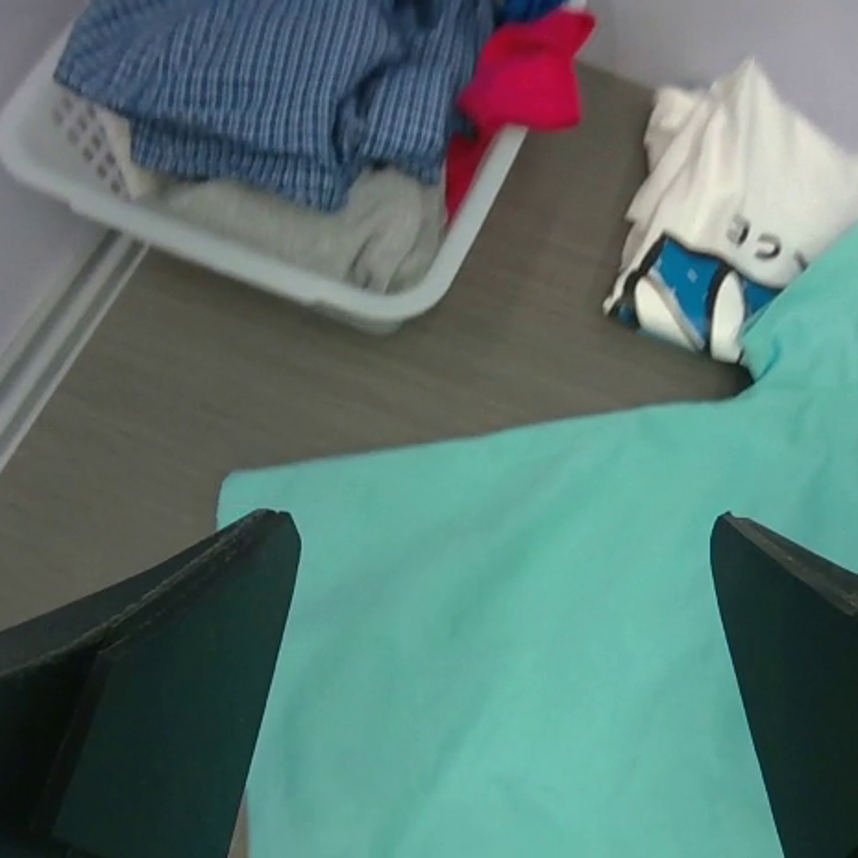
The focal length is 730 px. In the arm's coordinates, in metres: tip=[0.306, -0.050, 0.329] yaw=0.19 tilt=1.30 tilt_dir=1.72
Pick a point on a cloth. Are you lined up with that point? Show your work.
Cloth: at (281, 97)
Where the gripper would land if it went straight down: (425, 686)
Offset right in the picture ≈ -0.095 m
Offset up in the picture ≈ 0.269 m
Picture right, in the arm's axes = (cos(yaw), sin(yaw)) = (cos(0.19), sin(0.19)) = (0.982, 0.189)
Picture up, in the arm's axes = (-sin(yaw), cos(yaw)) = (-0.189, 0.982)
Move = offset right * picture right + offset up * picture up = -0.095 * (0.982, 0.189) + 0.269 * (-0.189, 0.982) = (-0.144, 0.246) m
Goal = tip + move = (0.306, -0.050) + (-0.144, 0.246) = (0.162, 0.196) m
Distance to move = sqrt((-0.144)^2 + 0.246^2) = 0.285 m
Lined up (within 0.02 m)? 0.285 >= 0.02, so no
